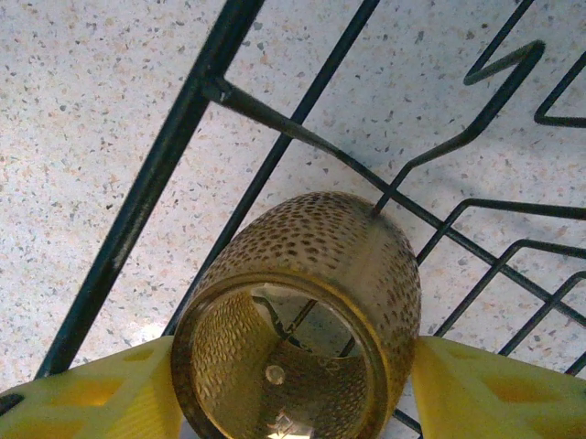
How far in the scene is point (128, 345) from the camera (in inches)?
8.01

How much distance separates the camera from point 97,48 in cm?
17.5

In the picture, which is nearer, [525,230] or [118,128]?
[525,230]

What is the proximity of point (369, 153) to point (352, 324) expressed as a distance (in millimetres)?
106

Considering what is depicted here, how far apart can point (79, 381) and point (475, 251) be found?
15.7 cm

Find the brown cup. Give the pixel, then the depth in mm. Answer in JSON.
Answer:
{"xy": [311, 265], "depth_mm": 81}

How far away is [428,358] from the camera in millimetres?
80

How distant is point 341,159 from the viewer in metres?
0.165

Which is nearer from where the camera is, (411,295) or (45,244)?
(411,295)

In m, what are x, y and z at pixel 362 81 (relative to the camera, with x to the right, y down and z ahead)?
(0.030, -0.063, 0.159)

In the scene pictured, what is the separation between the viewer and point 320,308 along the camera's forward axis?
0.570 feet

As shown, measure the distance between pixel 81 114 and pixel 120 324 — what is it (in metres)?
0.115

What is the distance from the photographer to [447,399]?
2.81 inches

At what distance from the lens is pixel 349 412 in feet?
0.298

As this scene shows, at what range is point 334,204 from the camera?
0.378 ft

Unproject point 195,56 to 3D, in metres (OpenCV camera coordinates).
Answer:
(-0.047, -0.079, 0.169)

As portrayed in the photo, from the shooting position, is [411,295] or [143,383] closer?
[143,383]

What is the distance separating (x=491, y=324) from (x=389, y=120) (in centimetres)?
10.8
